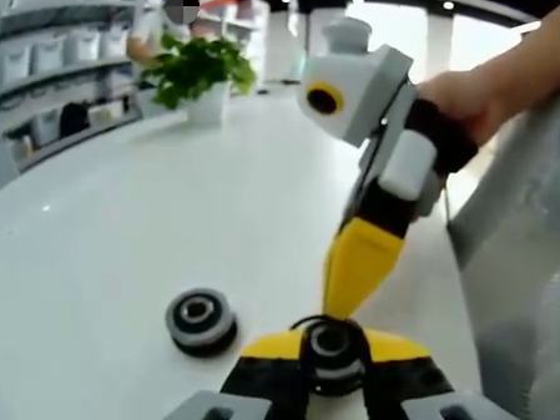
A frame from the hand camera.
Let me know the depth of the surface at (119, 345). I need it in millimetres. 135
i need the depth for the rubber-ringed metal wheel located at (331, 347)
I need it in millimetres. 116
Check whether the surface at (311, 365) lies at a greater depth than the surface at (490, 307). no
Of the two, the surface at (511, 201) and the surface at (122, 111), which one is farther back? surface at (122, 111)
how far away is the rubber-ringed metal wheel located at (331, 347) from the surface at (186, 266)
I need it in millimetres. 138
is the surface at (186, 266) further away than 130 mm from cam yes
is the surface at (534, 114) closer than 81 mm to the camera no
